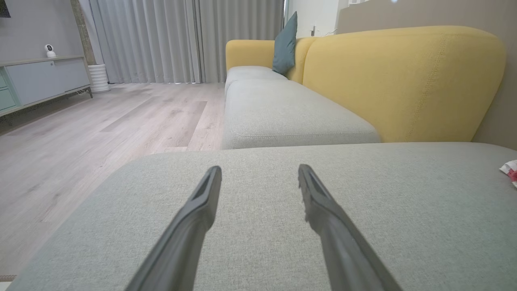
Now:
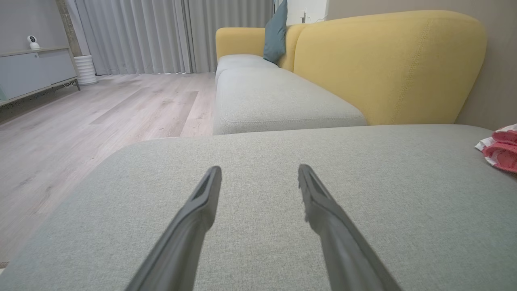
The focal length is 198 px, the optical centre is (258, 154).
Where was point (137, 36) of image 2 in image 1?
[150, 47]
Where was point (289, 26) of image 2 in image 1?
[298, 39]
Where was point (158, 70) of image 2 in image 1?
[169, 79]
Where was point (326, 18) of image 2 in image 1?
[336, 32]
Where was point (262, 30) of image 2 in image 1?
[272, 42]
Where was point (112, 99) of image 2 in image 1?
[123, 107]
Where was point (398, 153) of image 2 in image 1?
[420, 175]
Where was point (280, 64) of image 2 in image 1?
[289, 76]
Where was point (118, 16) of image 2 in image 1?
[133, 27]
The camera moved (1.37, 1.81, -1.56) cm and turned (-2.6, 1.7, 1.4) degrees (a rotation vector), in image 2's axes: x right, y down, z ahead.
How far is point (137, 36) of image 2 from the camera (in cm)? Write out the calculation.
Same point in image 1: (150, 47)
Lens distortion: small
With the camera's turn undone = (150, 47) rotated by (2.6, -1.7, -1.4) degrees = (136, 36)
Parallax in x = 136 − 137 = -1 px, too small to triangulate
Depth by eye ≈ 308.3 cm
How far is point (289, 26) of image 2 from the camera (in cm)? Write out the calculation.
Same point in image 1: (298, 39)
Lens distortion: small
With the camera's turn undone = (298, 39) rotated by (2.6, -1.7, -1.4) degrees = (290, 26)
Parallax in x = 290 − 289 = 1 px, too small to triangulate
Depth by eye ≈ 174.9 cm
